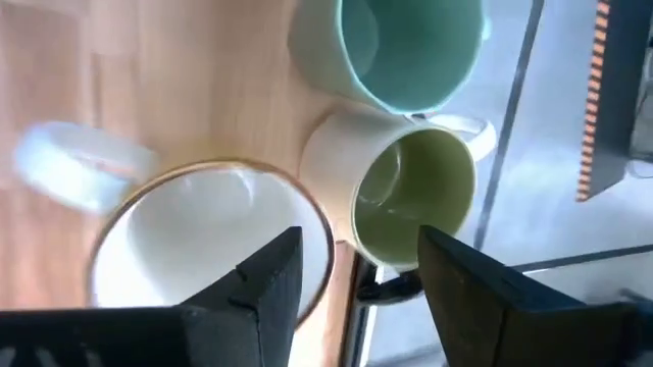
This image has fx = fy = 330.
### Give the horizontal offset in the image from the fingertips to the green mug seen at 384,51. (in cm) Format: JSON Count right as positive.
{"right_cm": 3}

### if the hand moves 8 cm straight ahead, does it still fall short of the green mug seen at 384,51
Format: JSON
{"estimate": true}

